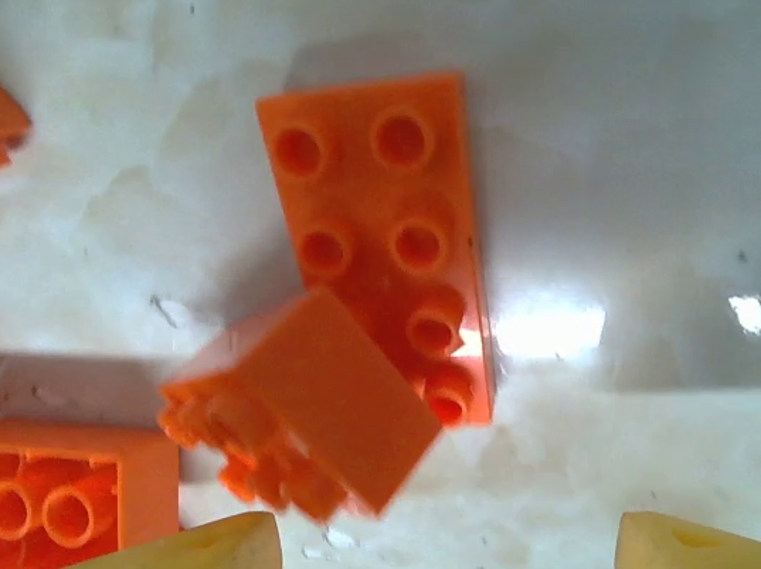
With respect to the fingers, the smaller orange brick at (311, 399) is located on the left.
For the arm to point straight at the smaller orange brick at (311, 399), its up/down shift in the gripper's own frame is 28 millimeters up.
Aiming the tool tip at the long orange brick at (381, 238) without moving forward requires 11 millimeters to the left and 46 millimeters up.
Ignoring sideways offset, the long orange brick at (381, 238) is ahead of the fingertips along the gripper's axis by 21 millimeters.
